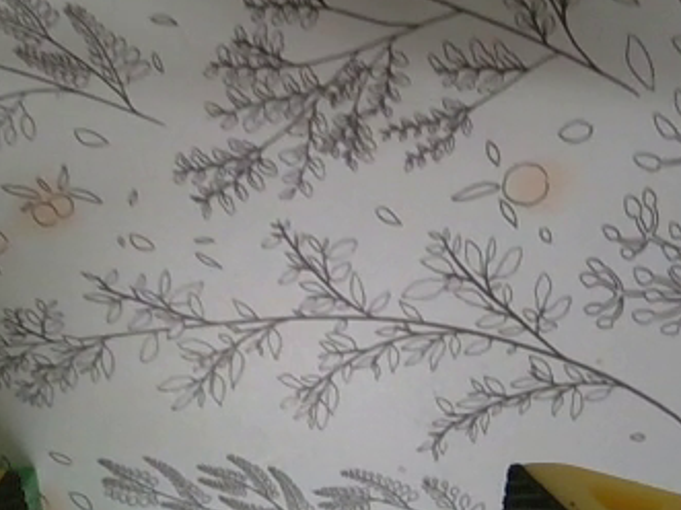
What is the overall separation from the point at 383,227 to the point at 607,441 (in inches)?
2.81

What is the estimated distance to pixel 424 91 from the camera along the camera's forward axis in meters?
0.155

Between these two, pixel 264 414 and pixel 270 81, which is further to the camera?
pixel 264 414

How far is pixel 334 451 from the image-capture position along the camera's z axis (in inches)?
7.18

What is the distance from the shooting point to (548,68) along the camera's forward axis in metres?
0.156

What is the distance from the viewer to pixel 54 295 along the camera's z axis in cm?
16.4

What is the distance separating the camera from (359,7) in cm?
14.9

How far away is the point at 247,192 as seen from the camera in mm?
160

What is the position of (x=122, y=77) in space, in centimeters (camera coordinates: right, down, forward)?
(-4.2, -3.4, 15.0)

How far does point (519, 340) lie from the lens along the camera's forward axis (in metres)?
0.176

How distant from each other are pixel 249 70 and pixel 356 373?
0.224ft

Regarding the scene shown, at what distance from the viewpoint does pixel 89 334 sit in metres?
0.168

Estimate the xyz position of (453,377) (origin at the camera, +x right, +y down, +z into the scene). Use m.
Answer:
(0.024, 0.026, 0.178)

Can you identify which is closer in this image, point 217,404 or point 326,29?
point 326,29

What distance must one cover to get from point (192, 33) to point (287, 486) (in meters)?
0.102

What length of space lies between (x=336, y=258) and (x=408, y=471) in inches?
2.12

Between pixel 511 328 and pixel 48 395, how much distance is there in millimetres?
101

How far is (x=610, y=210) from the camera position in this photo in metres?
0.167

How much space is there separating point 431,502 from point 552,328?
0.049 meters

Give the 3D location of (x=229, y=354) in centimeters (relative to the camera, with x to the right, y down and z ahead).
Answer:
(-2.4, 2.1, 17.2)

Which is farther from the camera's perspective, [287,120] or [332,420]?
[332,420]
